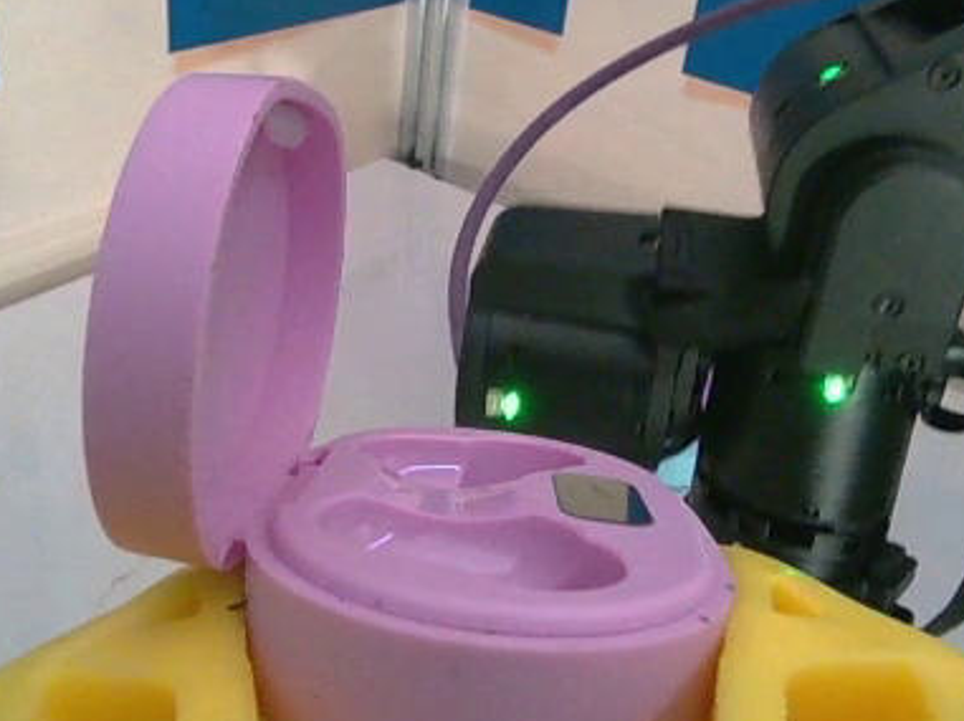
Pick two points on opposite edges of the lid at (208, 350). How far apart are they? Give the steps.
True size ≈ 3.5 cm
Endpoints: (185, 560), (239, 77)
Size in pixels = √((239 − 185)² + (560 − 77)²) = 486 px
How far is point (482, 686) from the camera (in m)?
0.063
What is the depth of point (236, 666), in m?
0.070
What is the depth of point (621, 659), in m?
0.064
